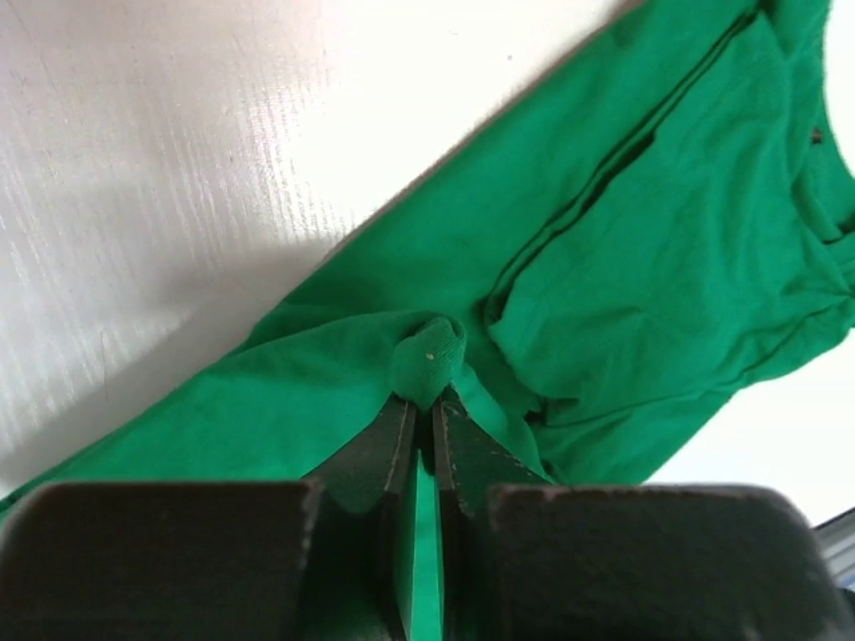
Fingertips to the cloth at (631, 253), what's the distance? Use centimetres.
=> 13.9 cm
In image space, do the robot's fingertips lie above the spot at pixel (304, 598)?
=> yes
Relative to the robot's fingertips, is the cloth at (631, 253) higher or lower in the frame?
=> higher
